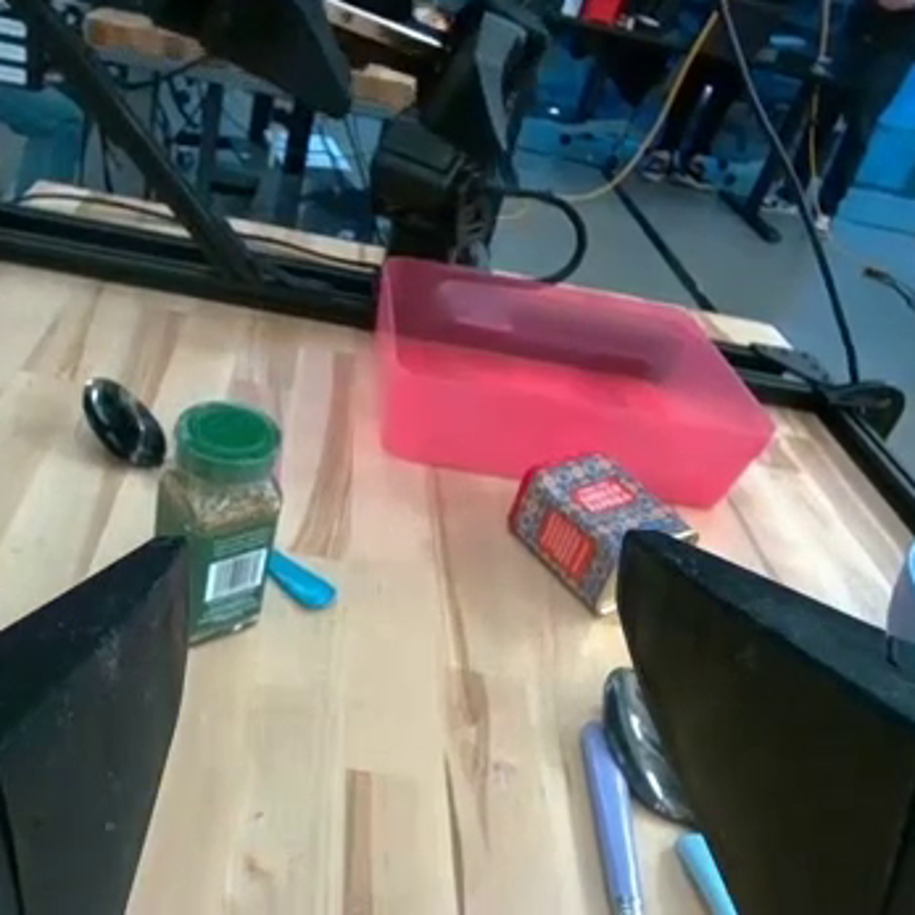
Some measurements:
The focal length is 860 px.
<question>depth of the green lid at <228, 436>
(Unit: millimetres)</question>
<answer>Around 363 millimetres</answer>
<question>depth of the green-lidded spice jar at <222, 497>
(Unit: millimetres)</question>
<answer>Around 348 millimetres</answer>
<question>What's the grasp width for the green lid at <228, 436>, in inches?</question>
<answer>Around 1.6 inches</answer>
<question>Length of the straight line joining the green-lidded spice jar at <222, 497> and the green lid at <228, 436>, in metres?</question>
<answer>Around 0.029 metres</answer>
